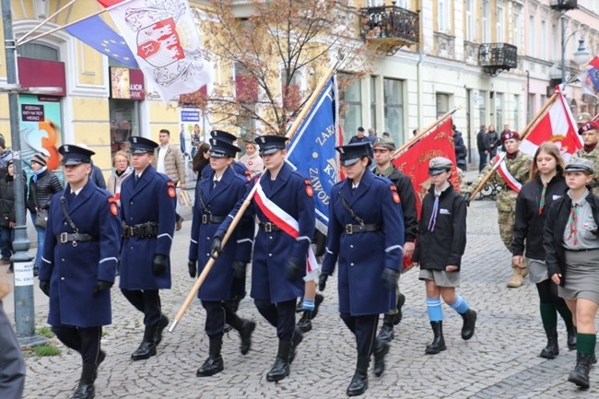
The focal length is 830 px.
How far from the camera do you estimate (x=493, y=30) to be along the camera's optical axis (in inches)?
1508

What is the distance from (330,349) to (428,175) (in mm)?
2573

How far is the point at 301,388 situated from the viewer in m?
6.05

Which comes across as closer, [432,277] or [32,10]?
[432,277]

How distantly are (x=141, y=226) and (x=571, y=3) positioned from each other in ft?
143

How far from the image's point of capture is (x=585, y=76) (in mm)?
15953

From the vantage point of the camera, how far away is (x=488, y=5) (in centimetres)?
3772

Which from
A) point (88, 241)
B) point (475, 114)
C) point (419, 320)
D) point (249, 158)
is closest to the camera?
point (88, 241)

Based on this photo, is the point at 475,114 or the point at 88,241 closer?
the point at 88,241

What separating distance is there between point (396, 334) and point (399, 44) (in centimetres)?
2073

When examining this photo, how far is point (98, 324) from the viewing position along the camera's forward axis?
19.5 feet

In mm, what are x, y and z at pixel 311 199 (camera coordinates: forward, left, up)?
(6445, -90, 0)

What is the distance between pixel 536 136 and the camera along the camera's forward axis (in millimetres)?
10047

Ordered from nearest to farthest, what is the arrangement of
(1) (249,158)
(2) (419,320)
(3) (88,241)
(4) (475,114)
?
(3) (88,241) → (2) (419,320) → (1) (249,158) → (4) (475,114)

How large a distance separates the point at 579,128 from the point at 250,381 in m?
5.60

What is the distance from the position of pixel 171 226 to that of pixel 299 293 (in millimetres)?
1331

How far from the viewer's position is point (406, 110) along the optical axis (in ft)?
97.3

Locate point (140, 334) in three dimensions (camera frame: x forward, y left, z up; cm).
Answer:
(796, 153, -129)

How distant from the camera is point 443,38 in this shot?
32188 mm

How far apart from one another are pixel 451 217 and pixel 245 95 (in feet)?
24.3

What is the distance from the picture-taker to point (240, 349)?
7.09 meters

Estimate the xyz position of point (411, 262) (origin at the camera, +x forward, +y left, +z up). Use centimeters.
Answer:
(761, -103, -58)

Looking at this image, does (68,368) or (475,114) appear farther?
(475,114)
